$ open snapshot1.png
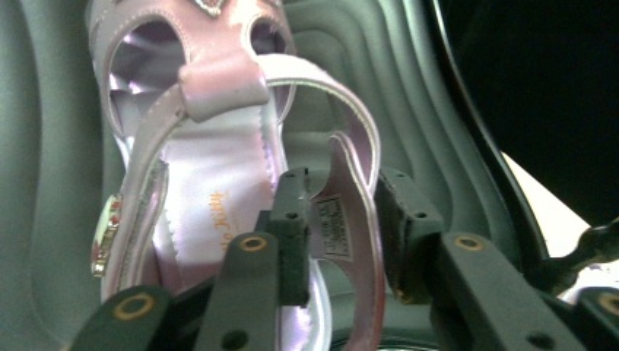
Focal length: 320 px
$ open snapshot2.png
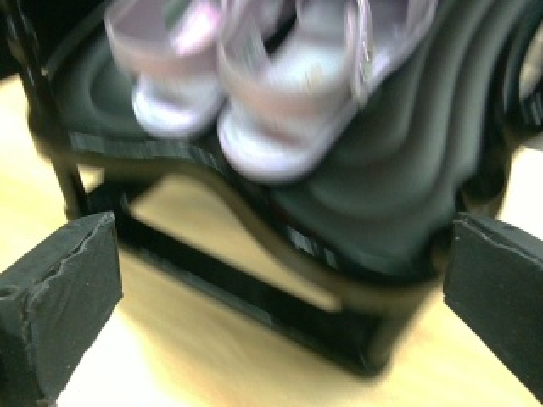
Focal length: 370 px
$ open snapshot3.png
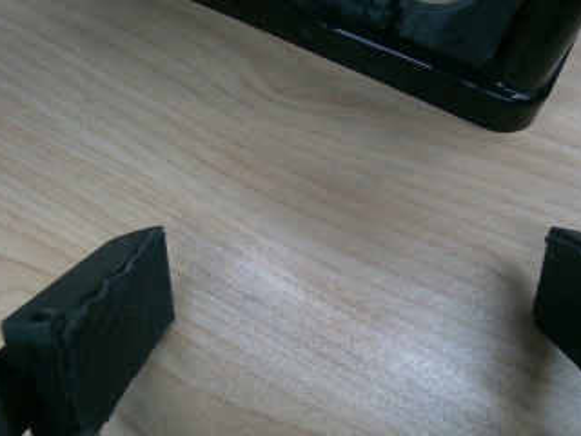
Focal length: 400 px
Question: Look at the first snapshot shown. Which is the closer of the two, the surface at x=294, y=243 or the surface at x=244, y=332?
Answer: The surface at x=244, y=332

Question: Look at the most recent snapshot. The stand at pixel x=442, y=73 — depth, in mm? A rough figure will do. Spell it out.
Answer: One hundred eighteen millimetres

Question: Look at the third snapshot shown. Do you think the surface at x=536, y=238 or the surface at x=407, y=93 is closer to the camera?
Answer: The surface at x=536, y=238

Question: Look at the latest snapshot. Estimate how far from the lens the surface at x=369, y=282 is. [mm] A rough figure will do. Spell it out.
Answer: One hundred two millimetres

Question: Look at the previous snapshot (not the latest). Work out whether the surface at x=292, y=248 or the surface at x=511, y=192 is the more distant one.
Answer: The surface at x=511, y=192

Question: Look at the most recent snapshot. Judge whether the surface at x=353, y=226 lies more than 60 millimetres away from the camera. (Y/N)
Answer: Y

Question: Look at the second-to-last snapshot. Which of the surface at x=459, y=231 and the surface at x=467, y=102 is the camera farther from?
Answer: The surface at x=467, y=102

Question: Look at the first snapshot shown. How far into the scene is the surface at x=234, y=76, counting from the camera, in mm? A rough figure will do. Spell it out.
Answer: Seventy-one millimetres

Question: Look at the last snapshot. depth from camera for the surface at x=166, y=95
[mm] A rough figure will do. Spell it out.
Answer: One hundred thirty-six millimetres

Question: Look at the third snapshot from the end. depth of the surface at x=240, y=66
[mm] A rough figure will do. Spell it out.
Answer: Seventy-three millimetres

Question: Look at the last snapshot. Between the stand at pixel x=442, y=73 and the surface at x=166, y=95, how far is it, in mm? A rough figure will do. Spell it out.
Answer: Ninety millimetres

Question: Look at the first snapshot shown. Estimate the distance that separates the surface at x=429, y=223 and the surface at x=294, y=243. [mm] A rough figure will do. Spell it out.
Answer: Thirty-three millimetres

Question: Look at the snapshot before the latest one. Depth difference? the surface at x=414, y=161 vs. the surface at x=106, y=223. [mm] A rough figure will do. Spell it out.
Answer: One hundred four millimetres

